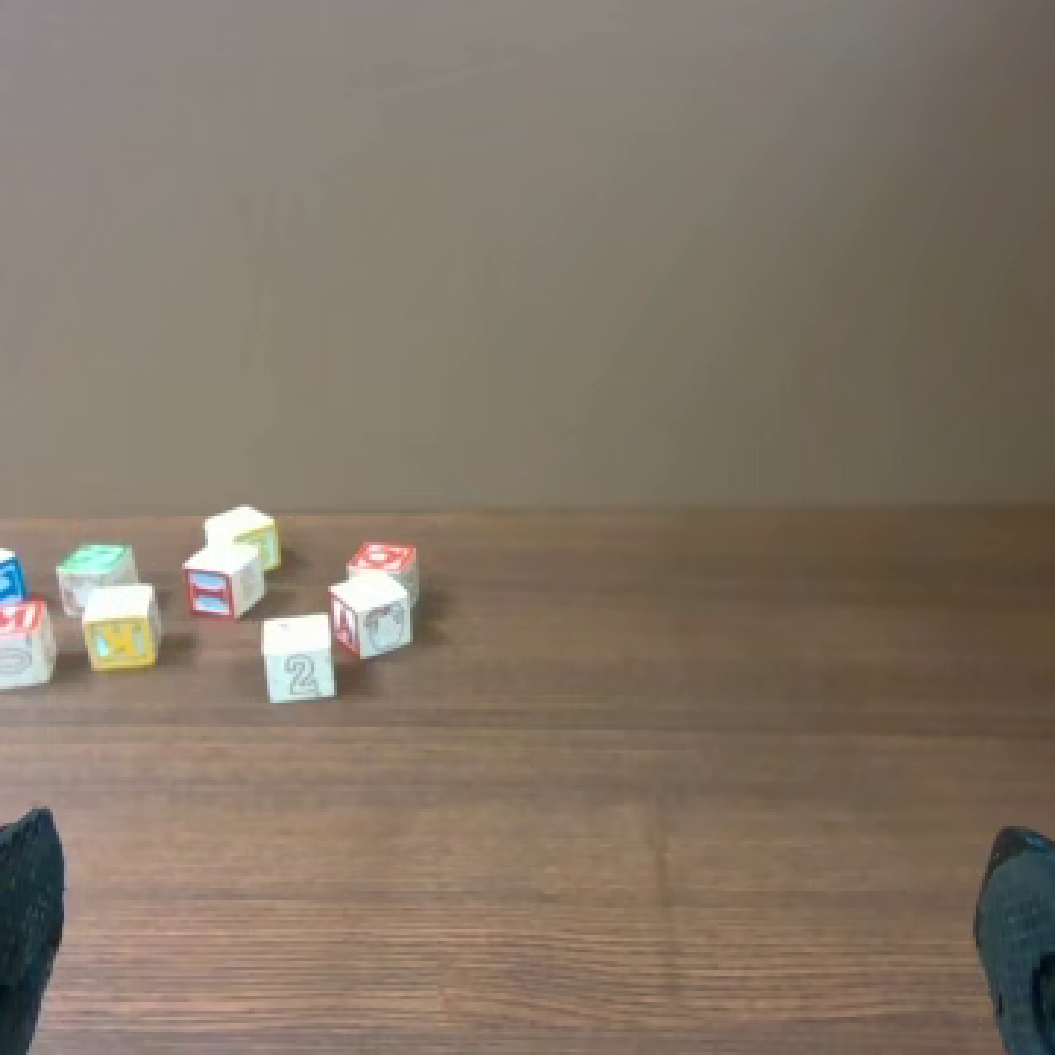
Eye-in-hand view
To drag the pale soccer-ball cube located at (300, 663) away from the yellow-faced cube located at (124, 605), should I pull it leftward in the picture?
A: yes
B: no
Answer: B
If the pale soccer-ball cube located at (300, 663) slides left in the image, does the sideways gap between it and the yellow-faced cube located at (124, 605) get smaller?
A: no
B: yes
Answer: B
